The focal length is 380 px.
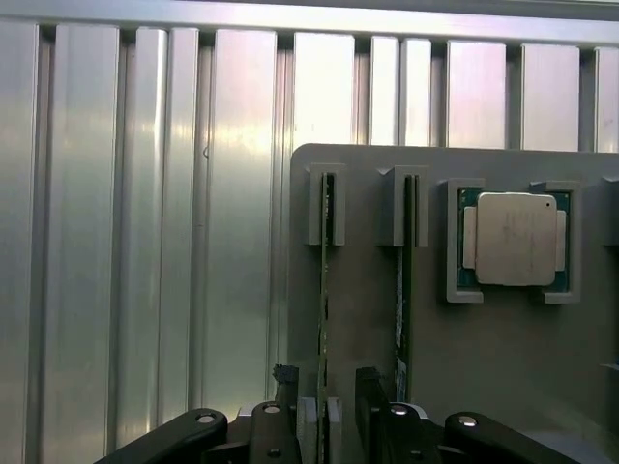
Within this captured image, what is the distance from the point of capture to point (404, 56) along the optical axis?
19.7 cm

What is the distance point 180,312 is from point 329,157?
10.7 centimetres

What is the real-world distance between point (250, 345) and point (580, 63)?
23.0cm

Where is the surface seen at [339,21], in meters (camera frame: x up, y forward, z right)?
(0.111, 0.195, 0.016)

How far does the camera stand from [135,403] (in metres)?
0.189

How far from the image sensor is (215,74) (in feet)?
0.634

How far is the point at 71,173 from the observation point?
0.189m

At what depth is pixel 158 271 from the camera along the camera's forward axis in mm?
190

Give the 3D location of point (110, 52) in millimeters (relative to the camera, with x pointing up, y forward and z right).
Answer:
(93, 191, -100)

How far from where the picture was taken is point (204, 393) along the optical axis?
0.622 ft

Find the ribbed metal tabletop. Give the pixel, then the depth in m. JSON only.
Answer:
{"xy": [145, 242], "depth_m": 0.191}

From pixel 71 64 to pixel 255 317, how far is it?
0.158m

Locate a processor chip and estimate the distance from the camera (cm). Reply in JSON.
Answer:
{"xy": [514, 237], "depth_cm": 17.5}

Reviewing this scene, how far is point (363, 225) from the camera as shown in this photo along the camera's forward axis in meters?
0.186

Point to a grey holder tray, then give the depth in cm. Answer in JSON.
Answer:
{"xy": [367, 320], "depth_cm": 18.5}

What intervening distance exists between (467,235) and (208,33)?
16.4 cm

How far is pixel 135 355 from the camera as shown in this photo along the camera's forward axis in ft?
0.621
